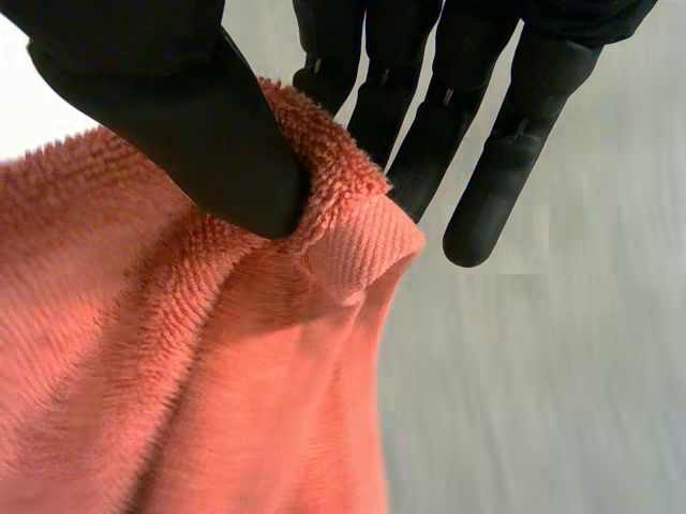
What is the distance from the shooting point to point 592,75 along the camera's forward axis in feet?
1.892

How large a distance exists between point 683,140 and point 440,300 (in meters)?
0.372

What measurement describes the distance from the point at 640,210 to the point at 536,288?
164 millimetres

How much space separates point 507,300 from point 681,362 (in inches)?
7.91

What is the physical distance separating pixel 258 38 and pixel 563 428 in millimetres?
721

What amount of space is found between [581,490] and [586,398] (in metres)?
0.102

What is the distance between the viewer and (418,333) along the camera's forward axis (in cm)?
54.8

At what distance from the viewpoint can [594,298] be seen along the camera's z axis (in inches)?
20.36

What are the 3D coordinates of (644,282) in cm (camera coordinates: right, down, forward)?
(37.3, 3.5, 51.0)

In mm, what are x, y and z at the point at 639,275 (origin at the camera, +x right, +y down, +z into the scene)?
(368, 27, 513)

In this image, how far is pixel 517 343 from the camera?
1.717 feet

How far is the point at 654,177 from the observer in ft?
1.750

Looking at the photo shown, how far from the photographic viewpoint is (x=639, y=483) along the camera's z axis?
468mm

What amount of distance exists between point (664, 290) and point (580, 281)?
0.305 feet

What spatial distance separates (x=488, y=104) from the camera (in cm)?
59.6

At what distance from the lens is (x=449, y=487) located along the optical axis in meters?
0.503

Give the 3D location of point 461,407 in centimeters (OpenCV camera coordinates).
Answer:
(15.1, 19.0, 52.0)

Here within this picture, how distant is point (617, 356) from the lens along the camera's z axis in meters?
0.499
